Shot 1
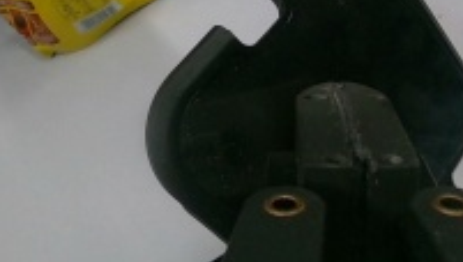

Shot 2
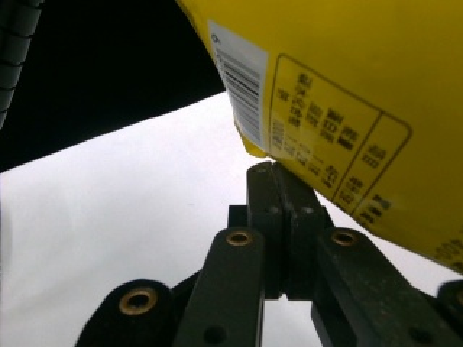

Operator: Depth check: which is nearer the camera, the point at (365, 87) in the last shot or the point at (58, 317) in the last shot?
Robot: The point at (365, 87) in the last shot
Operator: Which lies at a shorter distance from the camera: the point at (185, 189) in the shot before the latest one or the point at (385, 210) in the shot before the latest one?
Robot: The point at (385, 210) in the shot before the latest one
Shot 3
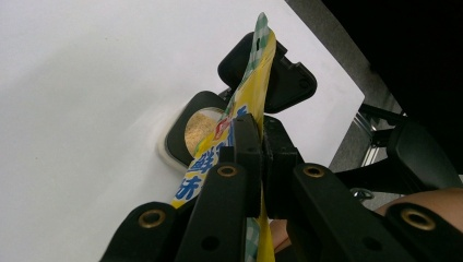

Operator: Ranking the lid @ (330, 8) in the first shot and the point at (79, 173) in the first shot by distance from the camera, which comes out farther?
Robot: The point at (79, 173) in the first shot
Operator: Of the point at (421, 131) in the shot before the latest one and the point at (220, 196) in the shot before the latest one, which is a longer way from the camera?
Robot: The point at (220, 196) in the shot before the latest one
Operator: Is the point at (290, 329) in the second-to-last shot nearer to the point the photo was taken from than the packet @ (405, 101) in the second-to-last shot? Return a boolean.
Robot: False
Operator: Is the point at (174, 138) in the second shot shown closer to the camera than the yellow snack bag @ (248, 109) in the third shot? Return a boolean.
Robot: False
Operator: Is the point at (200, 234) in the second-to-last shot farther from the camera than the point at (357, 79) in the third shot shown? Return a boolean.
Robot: False
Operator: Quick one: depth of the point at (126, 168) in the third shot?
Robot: Approximately 266 millimeters
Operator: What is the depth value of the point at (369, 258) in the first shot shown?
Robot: Approximately 80 millimeters
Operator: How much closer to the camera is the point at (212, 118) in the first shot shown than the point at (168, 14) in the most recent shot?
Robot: 208 millimeters
